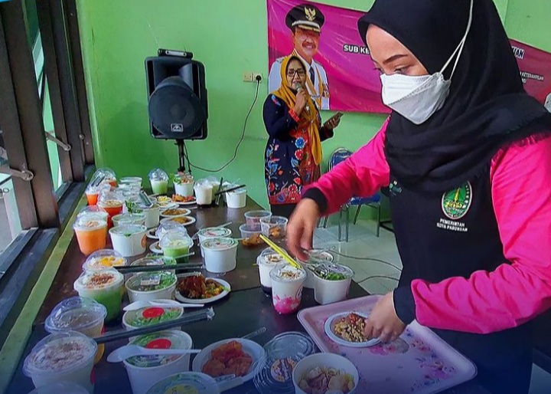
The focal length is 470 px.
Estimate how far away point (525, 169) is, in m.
0.795
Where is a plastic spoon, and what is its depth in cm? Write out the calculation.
Position in the image: (145, 352)
Opposite edges: (107, 356), (200, 349)
Span in the image = √((200 − 107)² + (356 − 349)²) = 93 px
True span ≈ 16.1 cm
Distance from the camera = focal length × true span ÷ span in the image = 470 × 16.1 ÷ 93 = 81.4 cm
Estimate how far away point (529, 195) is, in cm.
77.8
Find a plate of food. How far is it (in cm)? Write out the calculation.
Position in the image: (230, 359)
Opposite edges: (193, 362), (265, 356)
Span in the image = √((265 − 193)² + (362 − 356)²) = 72 px
True span ≈ 13.4 cm
Distance from the camera = focal length × true span ÷ span in the image = 470 × 13.4 ÷ 72 = 87.5 cm
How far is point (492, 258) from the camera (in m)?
0.952
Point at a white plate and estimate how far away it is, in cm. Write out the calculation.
Position in the image: (246, 349)
Opposite edges: (195, 356), (265, 356)
Span in the image = 265 − 195 = 70 px
True span ≈ 13.0 cm
Distance from the camera = focal length × true span ÷ span in the image = 470 × 13.0 ÷ 70 = 87.3 cm
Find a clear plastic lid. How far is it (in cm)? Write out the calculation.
Position in the image: (186, 384)
Opposite edges: (147, 391), (217, 383)
Span in the image = √((217 − 147)² + (391 − 383)²) = 70 px
True span ≈ 11.3 cm
Distance from the camera = focal length × true span ÷ span in the image = 470 × 11.3 ÷ 70 = 75.9 cm
